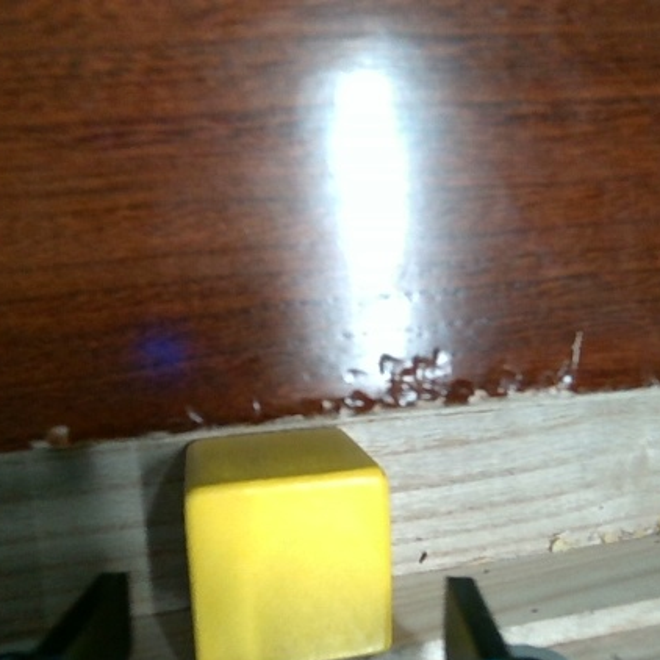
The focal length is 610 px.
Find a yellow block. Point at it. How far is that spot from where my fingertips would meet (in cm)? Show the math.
Where the fingertips would meet: pixel (292, 598), depth ≈ 16.4 cm
Yellow block: pixel (288, 515), depth ≈ 14.7 cm
Forward = object depth - fingertip depth = 14.7 - 16.4 = -1.7 cm
Right of the fingertips ≈ 0.0 cm
Down from the fingertips ≈ -2.6 cm
Total distance = √(forward² + right² + down²) = √((-1.7)² + 0.0² + (-2.6)²) = 3.1 cm
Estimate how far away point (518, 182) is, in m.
0.110
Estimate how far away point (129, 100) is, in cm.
9.4
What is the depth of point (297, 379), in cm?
10.4
